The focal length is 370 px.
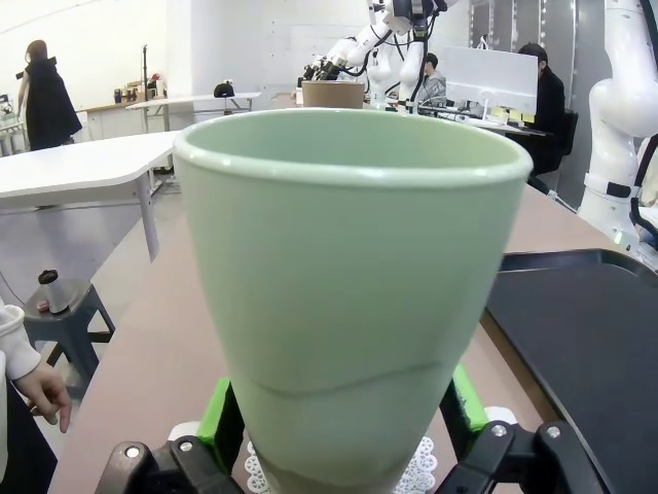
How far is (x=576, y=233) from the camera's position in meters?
0.435

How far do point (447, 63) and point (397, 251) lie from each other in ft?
7.934

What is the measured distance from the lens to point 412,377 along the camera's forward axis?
0.255 feet

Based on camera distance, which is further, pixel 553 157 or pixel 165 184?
pixel 165 184

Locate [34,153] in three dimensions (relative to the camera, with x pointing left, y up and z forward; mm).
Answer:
(1075, 357, 1033)

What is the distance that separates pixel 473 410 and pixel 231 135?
0.346 feet

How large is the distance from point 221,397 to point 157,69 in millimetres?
5169

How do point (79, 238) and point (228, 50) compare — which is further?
point (228, 50)

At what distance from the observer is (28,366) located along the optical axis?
0.332 meters

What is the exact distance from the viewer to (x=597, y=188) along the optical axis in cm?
59.1

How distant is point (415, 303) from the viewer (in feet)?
0.220

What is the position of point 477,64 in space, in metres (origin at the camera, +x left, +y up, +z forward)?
(-0.907, 1.121, 1.917)

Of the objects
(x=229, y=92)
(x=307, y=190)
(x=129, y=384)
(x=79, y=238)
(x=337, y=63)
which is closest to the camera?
(x=307, y=190)

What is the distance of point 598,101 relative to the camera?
0.558m

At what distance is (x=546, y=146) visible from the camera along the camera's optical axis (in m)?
2.304

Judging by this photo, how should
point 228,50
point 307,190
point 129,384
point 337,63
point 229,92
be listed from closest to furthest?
point 307,190 → point 129,384 → point 337,63 → point 229,92 → point 228,50

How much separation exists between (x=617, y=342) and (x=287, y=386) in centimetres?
29.6

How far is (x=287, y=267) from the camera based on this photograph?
6.4cm

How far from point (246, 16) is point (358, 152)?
5.374m

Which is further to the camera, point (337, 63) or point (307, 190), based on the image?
point (337, 63)

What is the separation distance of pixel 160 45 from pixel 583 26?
16.318 ft

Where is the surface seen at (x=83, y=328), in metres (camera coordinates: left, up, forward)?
(0.792, -0.253, 1.017)

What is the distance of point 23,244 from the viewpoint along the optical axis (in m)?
2.210
